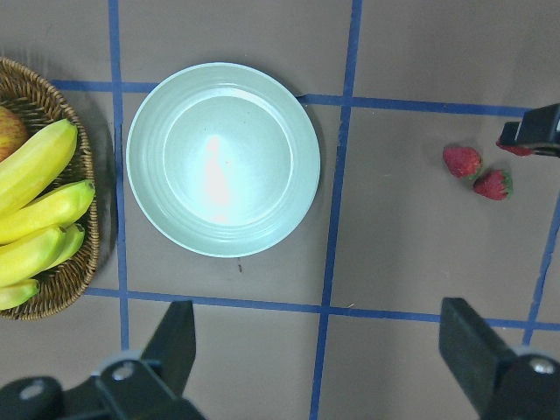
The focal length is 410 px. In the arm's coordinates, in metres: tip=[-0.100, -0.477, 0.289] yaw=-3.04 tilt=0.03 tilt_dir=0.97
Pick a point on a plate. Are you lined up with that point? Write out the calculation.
Plate: at (224, 165)
Where the gripper would land: (309, 186)
Error right in the picture: about -0.089 m
Error up in the picture: about 0.021 m
Picture right, in the arm's axes = (cos(yaw), sin(yaw)) = (cos(-3.04), sin(-3.04)) = (-0.995, -0.101)
Picture up, in the arm's axes = (-sin(yaw), cos(yaw)) = (0.101, -0.995)
Move = error right * picture right + error up * picture up = -0.089 * (-0.995, -0.101) + 0.021 * (0.101, -0.995) = (0.091, -0.012) m
Goal = tip + move = (-0.100, -0.477) + (0.091, -0.012) = (-0.009, -0.489) m
Distance to move = sqrt(0.091^2 + (-0.012)^2) = 0.092 m
Lined up (within 0.02 m)? 0.092 >= 0.02, so no
